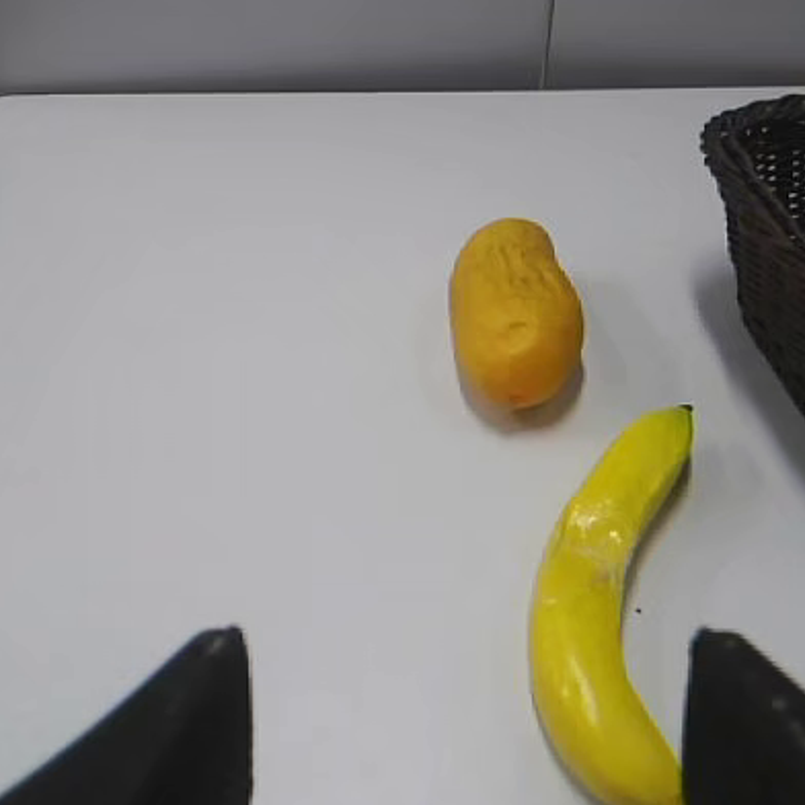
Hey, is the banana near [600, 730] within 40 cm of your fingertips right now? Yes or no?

Yes

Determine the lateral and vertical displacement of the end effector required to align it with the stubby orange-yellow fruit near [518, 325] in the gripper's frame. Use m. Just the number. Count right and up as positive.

0.027, -0.040

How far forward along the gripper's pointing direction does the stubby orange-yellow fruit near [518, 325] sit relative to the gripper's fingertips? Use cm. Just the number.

34.0

